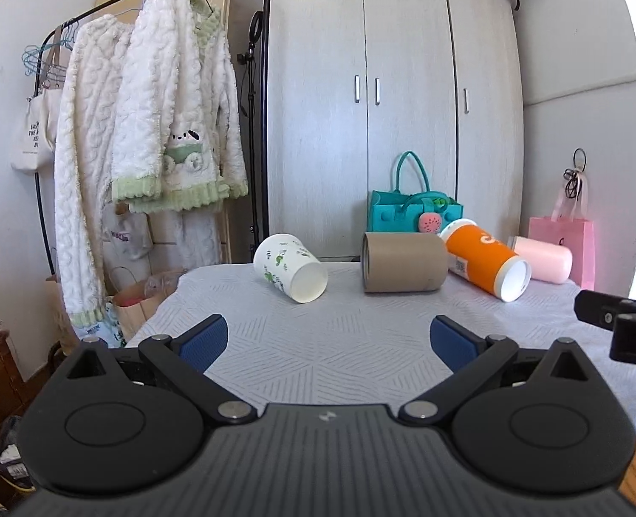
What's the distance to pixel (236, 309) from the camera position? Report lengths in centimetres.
roughly 34.9 cm

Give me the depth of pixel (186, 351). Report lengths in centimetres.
roughly 10.6 cm

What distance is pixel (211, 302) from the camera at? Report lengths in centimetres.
roughly 36.2 cm

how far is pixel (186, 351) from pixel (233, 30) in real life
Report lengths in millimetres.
roughly 1394 mm

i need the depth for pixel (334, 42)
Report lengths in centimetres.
roughly 91.4 cm

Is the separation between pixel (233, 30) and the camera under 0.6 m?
nope

